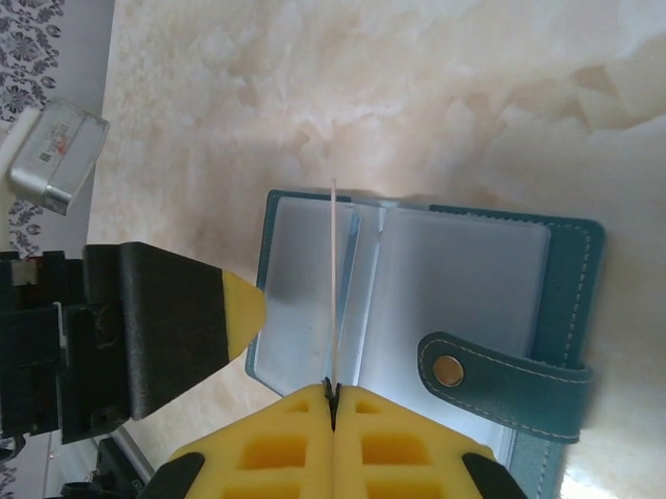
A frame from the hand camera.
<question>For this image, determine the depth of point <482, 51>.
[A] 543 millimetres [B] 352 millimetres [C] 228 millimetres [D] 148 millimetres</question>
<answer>[D] 148 millimetres</answer>
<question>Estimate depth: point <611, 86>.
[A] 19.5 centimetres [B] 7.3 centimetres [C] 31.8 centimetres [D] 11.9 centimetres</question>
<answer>[D] 11.9 centimetres</answer>
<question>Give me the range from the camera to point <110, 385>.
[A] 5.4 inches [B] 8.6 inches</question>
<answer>[A] 5.4 inches</answer>
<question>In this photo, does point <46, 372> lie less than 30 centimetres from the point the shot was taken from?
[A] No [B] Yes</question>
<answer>[B] Yes</answer>
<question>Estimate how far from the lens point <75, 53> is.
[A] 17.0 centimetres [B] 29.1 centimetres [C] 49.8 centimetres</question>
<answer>[C] 49.8 centimetres</answer>
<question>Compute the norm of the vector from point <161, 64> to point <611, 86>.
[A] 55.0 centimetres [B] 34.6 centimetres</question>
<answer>[B] 34.6 centimetres</answer>
